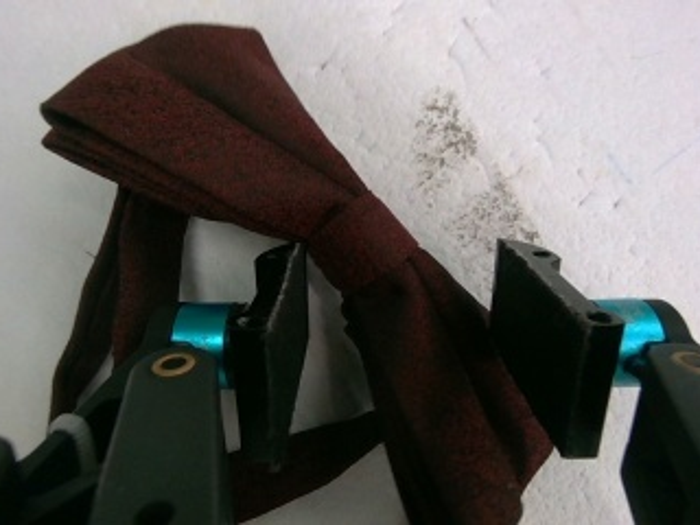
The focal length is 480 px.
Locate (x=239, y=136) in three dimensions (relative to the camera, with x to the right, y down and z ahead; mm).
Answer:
(-20, -22, 84)

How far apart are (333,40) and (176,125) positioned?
2.42 inches

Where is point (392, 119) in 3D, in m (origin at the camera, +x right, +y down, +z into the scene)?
(0.011, -0.037, 0.123)

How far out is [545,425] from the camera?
0.08 meters

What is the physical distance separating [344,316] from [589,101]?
3.69 inches

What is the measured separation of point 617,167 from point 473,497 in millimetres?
99

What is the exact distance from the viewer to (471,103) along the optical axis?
127 mm

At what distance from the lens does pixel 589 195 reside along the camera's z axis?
127 millimetres

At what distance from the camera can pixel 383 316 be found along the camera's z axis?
3.43 inches

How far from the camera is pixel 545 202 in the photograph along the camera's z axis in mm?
125

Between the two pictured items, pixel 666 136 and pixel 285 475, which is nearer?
pixel 285 475

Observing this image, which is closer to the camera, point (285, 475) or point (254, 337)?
point (254, 337)

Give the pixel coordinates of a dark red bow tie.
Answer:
(250, 165)

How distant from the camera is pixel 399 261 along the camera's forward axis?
8.9cm

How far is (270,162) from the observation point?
3.37 inches

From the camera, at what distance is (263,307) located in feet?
0.24

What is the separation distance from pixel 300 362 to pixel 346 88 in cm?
7.3
